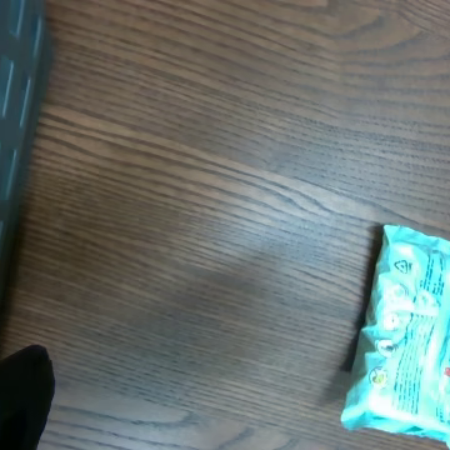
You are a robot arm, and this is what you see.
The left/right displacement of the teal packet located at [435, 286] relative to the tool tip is 10.9 centimetres right.
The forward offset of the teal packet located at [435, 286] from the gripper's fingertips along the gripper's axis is 13.8 centimetres.
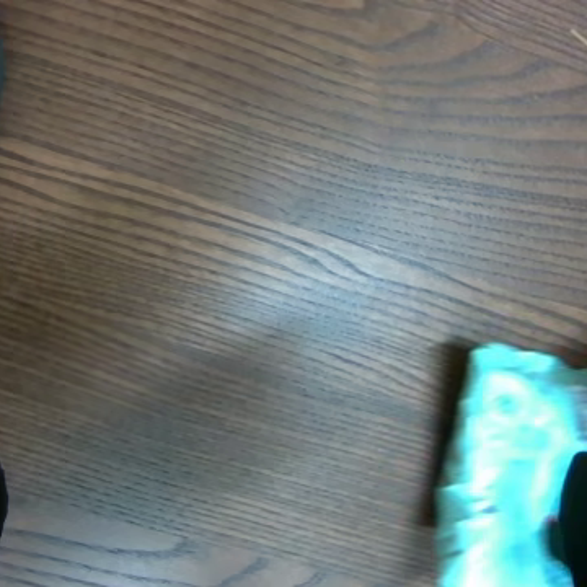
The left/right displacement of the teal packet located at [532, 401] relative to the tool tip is 12.1 centimetres right.
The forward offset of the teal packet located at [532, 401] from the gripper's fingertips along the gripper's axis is 13.0 centimetres.
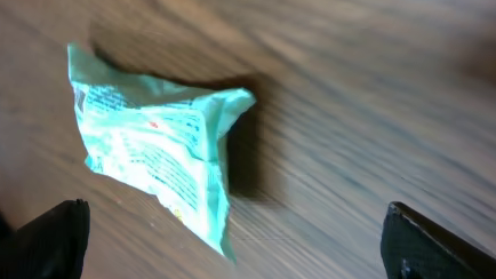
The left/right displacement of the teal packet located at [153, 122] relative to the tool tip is 3.7 centimetres left.
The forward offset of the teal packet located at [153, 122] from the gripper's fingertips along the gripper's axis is 7.6 centimetres.
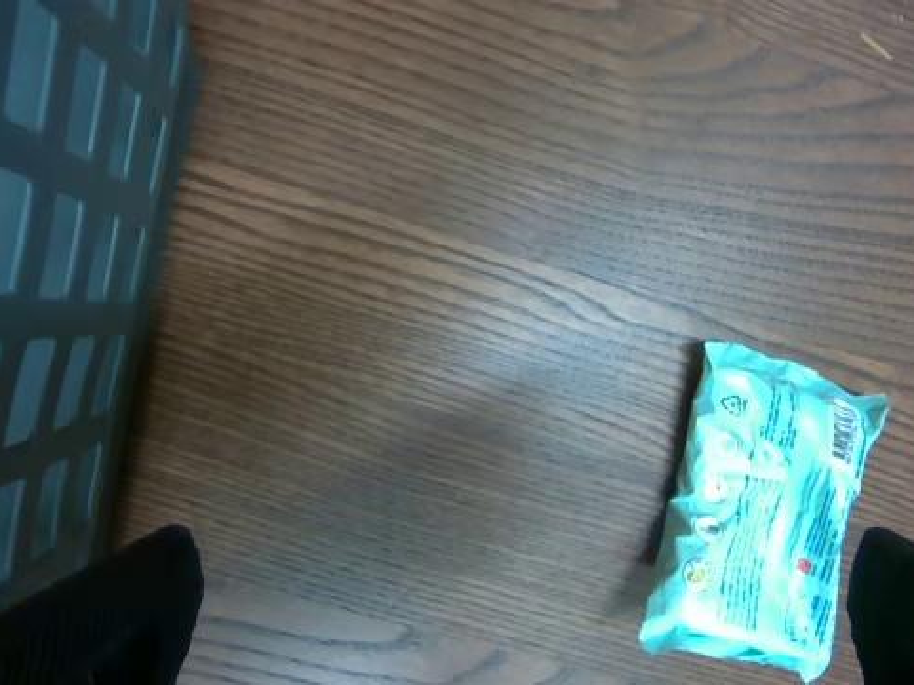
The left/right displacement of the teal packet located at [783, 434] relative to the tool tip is 10.9 centimetres right.
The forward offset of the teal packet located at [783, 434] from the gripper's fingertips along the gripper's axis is 13.8 centimetres.
